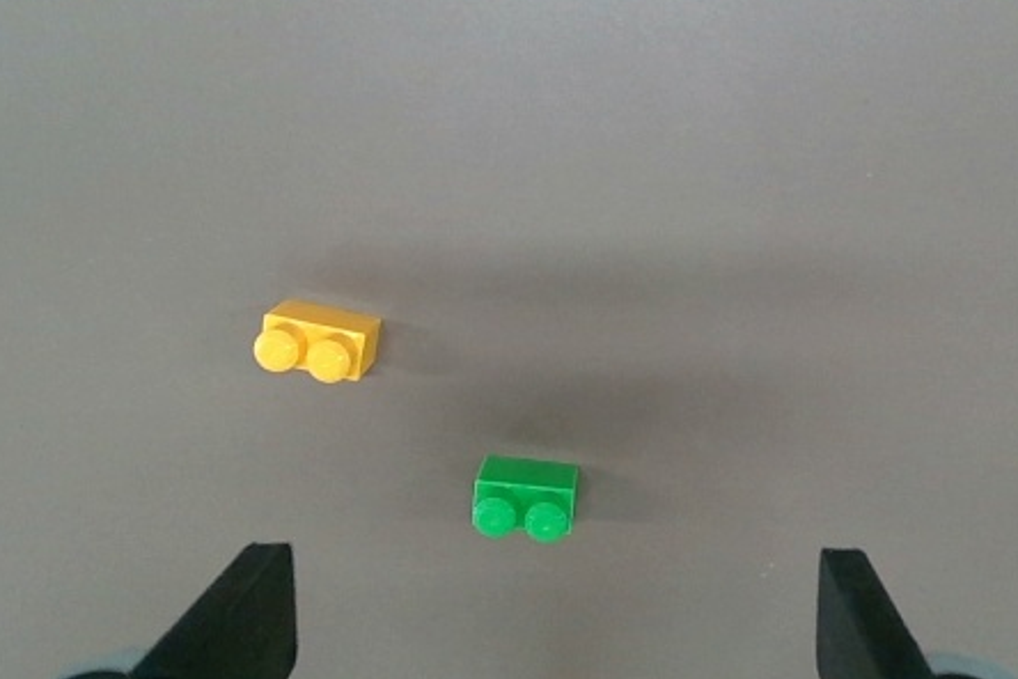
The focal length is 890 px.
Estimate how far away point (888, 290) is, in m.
0.57
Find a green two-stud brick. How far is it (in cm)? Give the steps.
Pixel: (526, 496)
Edges: (476, 494), (574, 505)
Size in the image = sqrt((574 - 476)**2 + (505 - 494)**2) = 99 px
Real size ~ 6.1 cm
Depth = focal length * real size / size in the image = 890 * 6.1 / 99 = 54.8 cm
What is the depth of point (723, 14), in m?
0.54
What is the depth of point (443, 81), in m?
0.55
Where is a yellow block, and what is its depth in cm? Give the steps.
Pixel: (322, 338)
Edges: (262, 330), (374, 354)
Size in the image = sqrt((374 - 262)**2 + (354 - 330)**2) = 115 px
Real size ~ 6.6 cm
Depth = focal length * real size / size in the image = 890 * 6.6 / 115 = 51.1 cm
